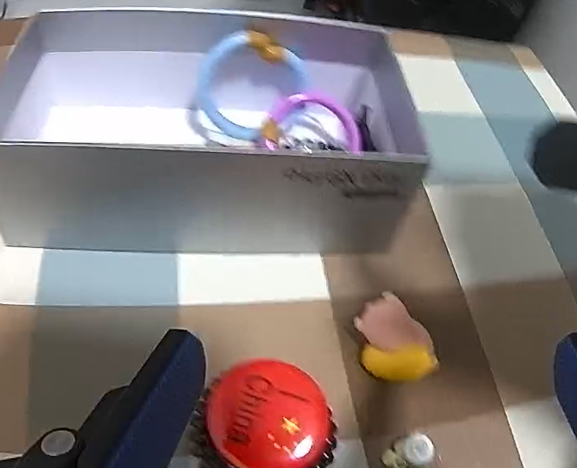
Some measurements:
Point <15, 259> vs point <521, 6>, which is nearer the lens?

point <15, 259>

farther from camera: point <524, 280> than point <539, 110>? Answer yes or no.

no

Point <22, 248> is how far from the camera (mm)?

around 204 mm

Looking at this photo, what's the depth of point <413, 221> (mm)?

around 243 mm

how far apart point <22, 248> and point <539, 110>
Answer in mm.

around 334 mm

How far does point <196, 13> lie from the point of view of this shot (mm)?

around 220 mm

